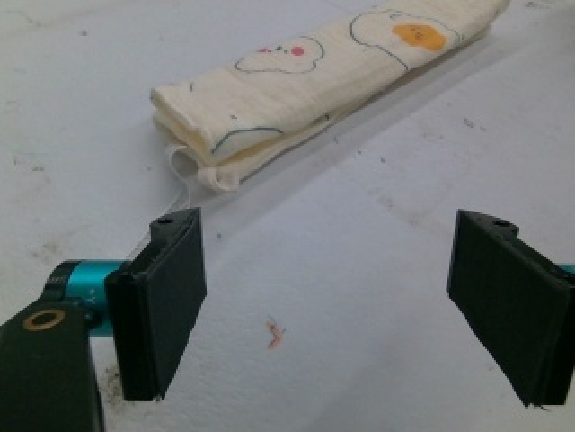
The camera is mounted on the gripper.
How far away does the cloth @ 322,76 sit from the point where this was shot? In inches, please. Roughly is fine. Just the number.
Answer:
9
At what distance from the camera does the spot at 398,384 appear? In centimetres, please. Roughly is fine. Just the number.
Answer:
15
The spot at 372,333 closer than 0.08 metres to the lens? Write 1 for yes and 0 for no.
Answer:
0
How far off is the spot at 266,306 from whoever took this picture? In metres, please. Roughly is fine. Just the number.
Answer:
0.17
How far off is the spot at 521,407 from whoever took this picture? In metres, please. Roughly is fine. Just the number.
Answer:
0.15
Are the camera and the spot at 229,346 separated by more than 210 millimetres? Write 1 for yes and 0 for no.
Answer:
0
